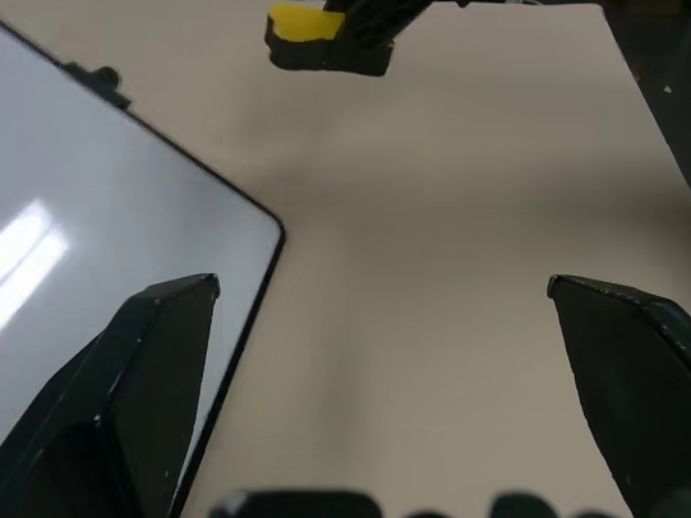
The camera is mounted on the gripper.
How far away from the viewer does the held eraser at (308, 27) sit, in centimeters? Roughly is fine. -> around 24 centimeters
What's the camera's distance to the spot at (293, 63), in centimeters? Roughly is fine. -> around 24 centimeters
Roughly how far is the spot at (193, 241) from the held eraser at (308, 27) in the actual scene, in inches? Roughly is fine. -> around 5 inches
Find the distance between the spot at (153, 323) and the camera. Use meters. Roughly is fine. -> around 0.07 meters
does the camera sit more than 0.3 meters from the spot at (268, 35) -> no
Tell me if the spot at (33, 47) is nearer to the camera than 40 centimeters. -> yes
